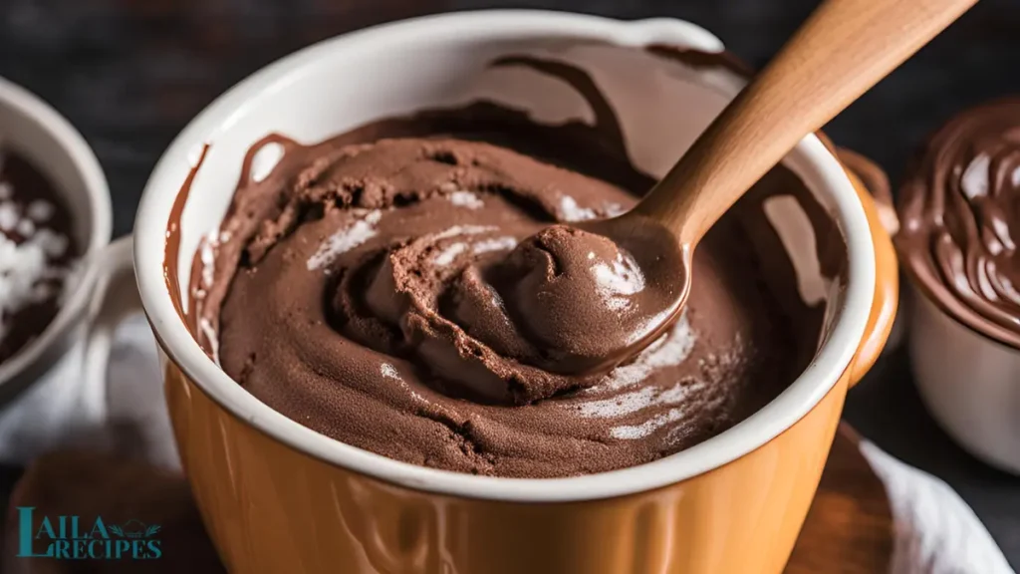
Q: Measure the swirled chocolate spread at (482, 298) for me, longest side.
A: 0.122 meters
